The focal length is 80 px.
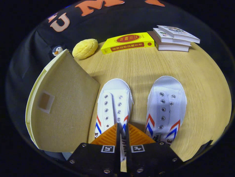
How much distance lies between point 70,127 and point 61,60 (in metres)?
0.14

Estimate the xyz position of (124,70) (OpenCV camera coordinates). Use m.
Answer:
(0.021, -0.059, 0.230)

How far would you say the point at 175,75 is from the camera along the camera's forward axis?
6.76 inches

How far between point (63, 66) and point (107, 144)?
15.4 centimetres

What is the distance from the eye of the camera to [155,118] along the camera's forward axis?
105 mm

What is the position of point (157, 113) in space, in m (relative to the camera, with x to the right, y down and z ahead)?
(0.062, 0.043, 0.108)

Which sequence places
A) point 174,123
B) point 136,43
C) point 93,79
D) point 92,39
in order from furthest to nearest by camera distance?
point 92,39
point 136,43
point 93,79
point 174,123

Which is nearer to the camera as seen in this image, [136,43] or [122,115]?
[122,115]

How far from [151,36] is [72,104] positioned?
396mm

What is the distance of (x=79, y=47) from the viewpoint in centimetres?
30.9

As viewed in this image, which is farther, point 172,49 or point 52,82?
point 172,49

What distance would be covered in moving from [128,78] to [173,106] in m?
0.14

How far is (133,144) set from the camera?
0.07 meters

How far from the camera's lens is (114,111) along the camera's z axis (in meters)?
0.14

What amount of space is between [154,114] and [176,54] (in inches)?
10.30

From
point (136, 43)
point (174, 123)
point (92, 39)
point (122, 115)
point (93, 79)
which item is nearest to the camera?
point (174, 123)

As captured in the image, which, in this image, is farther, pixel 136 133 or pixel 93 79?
pixel 93 79

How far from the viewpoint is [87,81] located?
182 mm

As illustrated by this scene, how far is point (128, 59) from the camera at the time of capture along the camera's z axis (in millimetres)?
252

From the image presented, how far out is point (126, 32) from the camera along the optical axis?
0.44 meters

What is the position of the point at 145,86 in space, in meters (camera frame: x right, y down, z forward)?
(0.067, -0.006, 0.184)

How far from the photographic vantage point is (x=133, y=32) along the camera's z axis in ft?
1.39

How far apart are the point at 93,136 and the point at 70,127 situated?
0.228 ft
